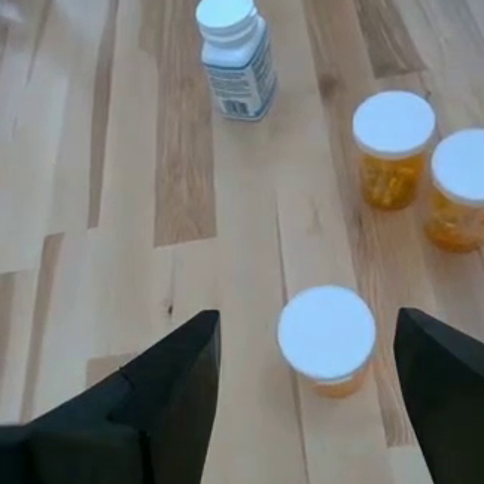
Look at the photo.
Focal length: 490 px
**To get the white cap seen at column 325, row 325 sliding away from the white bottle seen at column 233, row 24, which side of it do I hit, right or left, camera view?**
left

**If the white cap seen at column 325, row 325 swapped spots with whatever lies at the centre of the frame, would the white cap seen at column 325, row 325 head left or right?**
left

